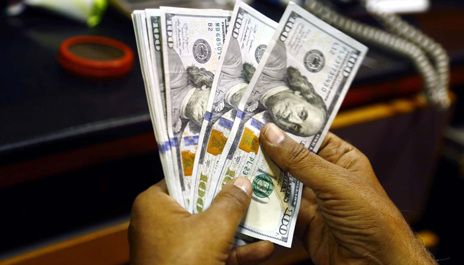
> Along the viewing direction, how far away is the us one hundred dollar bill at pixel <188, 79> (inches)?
About 16.2 inches.
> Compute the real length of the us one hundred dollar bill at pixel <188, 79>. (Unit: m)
About 0.143 meters.
